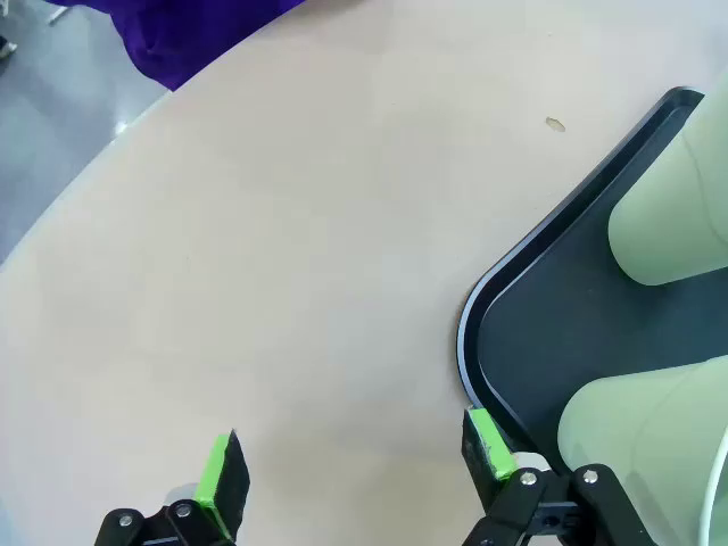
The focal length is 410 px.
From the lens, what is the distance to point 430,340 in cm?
23.6

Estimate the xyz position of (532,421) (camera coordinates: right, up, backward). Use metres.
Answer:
(0.102, -0.081, -0.217)

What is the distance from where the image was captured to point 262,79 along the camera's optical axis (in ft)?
0.920

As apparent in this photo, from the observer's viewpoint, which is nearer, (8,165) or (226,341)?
(226,341)

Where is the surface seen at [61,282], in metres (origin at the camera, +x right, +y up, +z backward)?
(-0.228, -0.001, -0.263)

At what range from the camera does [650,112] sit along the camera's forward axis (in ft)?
0.824

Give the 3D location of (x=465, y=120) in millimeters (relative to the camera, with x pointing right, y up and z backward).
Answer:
(74, 111, -262)

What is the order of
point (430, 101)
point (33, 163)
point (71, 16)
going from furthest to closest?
point (71, 16), point (33, 163), point (430, 101)

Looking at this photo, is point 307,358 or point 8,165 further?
point 8,165

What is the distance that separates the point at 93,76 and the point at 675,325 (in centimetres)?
208.0

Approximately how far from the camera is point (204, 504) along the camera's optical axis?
0.291 ft

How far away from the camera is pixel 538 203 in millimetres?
247

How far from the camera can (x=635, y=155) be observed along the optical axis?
0.248m

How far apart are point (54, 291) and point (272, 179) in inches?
7.71

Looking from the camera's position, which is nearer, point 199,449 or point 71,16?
point 199,449

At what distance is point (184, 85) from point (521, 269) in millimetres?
286

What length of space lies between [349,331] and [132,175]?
20.1 centimetres

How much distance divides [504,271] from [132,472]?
0.277 metres

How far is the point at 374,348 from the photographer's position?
0.778 ft

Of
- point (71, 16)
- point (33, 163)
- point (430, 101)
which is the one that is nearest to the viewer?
point (430, 101)

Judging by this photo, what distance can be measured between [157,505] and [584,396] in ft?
0.909

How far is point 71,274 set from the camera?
0.263 metres

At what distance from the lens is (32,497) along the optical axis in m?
0.231
